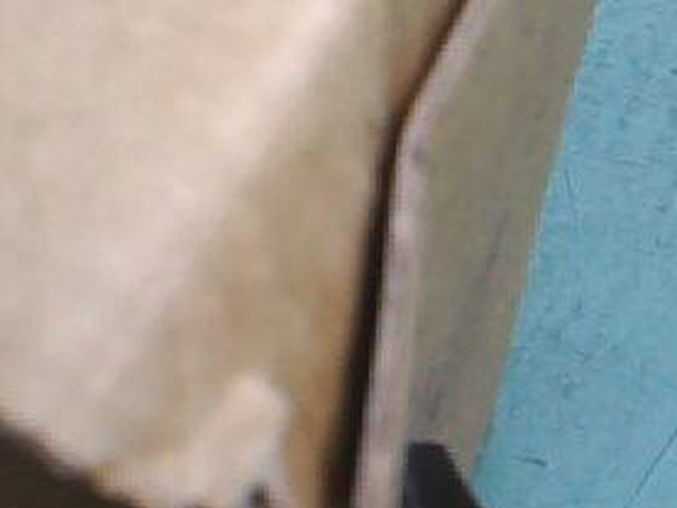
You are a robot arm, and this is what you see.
How much farther away does the surface at 609,101 sit than the surface at 612,460 in millimeters?
Answer:
38
In this image, is the surface at 668,455 over 350 millimeters away from the camera? True or false?
Answer:
false
How far from the camera would you say the surface at 516,416 is in millimeters?
Answer:
257
how far between the surface at 516,416 and the surface at 612,460
Report lengths in millimeters.
Answer:
21
How far is the surface at 609,101 located from the surface at 668,455 in millimeters?
Answer:
87
